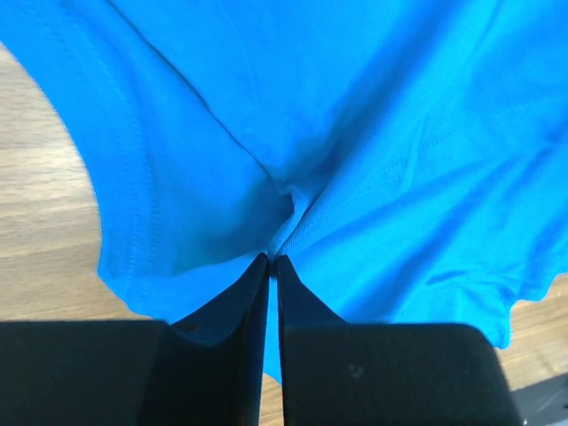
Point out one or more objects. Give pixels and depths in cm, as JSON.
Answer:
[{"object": "cloth", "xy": [373, 151], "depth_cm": 14.8}]

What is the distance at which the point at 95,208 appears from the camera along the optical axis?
0.134 meters

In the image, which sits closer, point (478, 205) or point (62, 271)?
point (62, 271)

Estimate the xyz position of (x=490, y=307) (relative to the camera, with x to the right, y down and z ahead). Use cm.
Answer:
(15.5, 6.8, 26.1)

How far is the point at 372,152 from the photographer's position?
14.8cm

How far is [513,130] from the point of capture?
17.5 cm

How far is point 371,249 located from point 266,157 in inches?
3.18

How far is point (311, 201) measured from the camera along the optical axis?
156 mm

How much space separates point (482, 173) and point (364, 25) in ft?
0.348

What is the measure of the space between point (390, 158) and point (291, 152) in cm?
4.7

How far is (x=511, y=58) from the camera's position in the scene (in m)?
0.154

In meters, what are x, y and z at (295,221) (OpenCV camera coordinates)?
(0.004, 0.001, 0.157)

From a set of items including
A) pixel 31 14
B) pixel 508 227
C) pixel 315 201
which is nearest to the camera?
pixel 31 14

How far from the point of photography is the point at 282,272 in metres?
0.115

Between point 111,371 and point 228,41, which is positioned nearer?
point 111,371

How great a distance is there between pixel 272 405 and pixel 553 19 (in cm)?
18.8

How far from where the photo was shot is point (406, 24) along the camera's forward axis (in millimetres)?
130

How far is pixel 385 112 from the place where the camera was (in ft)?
0.465
